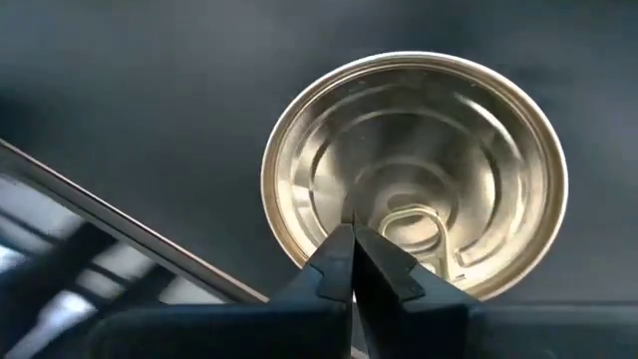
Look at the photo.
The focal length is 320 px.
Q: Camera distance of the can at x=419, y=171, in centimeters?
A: 13.4 cm
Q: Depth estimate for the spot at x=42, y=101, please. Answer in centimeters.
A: 16.0 cm
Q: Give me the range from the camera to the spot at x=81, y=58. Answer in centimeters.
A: 14.5 cm
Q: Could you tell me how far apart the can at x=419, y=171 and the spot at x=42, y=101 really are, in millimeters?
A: 185 mm
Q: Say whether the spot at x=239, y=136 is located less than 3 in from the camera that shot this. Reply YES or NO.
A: NO
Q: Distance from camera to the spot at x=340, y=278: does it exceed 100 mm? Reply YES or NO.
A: NO
